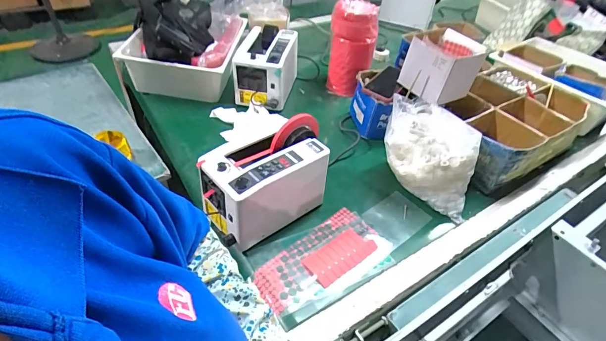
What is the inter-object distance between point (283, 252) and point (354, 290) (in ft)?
0.48

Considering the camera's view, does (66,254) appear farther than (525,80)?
No

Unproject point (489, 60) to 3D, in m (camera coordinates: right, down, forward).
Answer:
(0.548, -0.322, 1.036)

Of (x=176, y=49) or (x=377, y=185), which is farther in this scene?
(x=176, y=49)

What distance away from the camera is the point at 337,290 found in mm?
613

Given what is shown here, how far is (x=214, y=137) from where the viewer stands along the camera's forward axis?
0.93 m

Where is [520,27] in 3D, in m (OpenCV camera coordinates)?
(0.699, -0.460, 1.134)

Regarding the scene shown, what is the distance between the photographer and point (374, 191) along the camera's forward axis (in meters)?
0.83

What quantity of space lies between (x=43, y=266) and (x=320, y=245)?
54.5 centimetres

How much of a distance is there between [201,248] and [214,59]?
0.73 meters

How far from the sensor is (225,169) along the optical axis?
61.0 centimetres

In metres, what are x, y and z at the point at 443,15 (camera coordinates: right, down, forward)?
(0.588, -0.650, 1.478)

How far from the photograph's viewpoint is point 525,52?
1.02m

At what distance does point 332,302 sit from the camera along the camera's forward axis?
23.47 inches

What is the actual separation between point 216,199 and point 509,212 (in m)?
0.61

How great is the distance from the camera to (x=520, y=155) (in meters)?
0.72

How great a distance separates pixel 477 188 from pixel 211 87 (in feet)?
2.38

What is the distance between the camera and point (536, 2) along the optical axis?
106.0 cm

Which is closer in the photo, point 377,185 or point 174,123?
point 377,185

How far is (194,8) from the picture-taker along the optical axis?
1.16m

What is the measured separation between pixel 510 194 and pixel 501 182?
0.139 feet

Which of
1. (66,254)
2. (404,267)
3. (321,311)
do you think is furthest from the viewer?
(404,267)

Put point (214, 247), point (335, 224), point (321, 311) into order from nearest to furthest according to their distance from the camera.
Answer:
point (214, 247) < point (321, 311) < point (335, 224)
